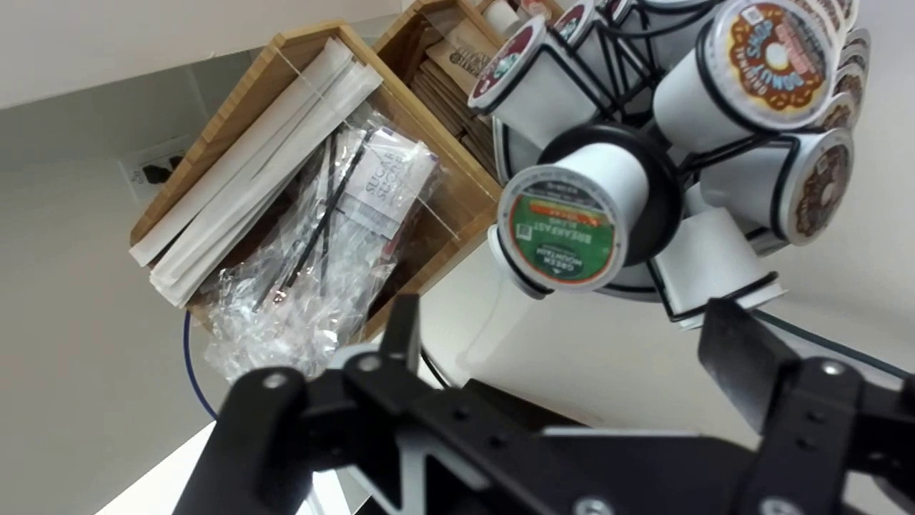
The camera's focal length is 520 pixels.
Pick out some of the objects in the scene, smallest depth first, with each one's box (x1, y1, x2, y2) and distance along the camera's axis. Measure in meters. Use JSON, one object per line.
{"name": "coffee pod", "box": [653, 0, 835, 153], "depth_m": 0.178}
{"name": "coffee pod", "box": [497, 143, 648, 293], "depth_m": 0.189}
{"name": "coffee pod", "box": [700, 129, 854, 246], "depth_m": 0.208}
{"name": "coffee pod", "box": [650, 208, 785, 330], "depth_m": 0.225}
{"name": "coffee pod", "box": [468, 17, 598, 148], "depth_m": 0.228}
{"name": "coffee pod", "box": [810, 92, 859, 131], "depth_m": 0.246}
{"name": "coffee pod", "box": [493, 117, 541, 187], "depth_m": 0.267}
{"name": "coffee pod", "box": [834, 63, 867, 114], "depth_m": 0.276}
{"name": "coffee pod", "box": [839, 43, 870, 74], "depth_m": 0.314}
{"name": "coffee pod", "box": [844, 28, 871, 54], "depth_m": 0.338}
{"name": "wooden organizer box", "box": [130, 20, 501, 337], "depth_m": 0.341}
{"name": "brown sugar packet", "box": [427, 19, 498, 95], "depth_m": 0.425}
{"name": "white electrical outlet", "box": [119, 135, 193, 206], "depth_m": 0.740}

